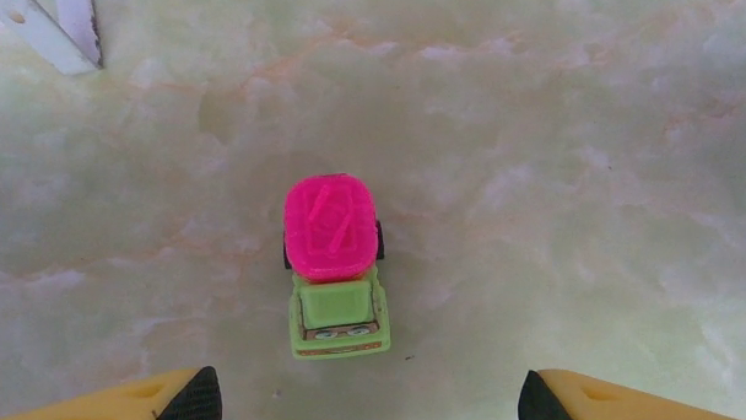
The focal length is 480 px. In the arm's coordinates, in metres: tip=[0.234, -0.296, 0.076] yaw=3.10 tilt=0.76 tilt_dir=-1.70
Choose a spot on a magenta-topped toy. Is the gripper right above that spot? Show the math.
Magenta-topped toy: pixel (333, 268)
Going straight down, the gripper lands at: (357, 354)
Gap right in the image ~ -0.008 m
Gap up in the image ~ 0.022 m
Image right, in the arm's axes = (cos(yaw), sin(yaw)) = (cos(3.10), sin(3.10)) = (-0.999, 0.042)
Image up, in the arm's axes = (-sin(yaw), cos(yaw)) = (-0.042, -0.999)
Move = gap right * image right + gap up * image up = -0.008 * (-0.999, 0.042) + 0.022 * (-0.042, -0.999) = (0.007, -0.022) m
New position = tip + move = (0.234, -0.296) + (0.007, -0.022) = (0.241, -0.318) m
Distance to move = sqrt(0.007**2 + (-0.022)**2) = 0.023 m
Lined up (within 0.02 m)? 0.023 >= 0.02, so no
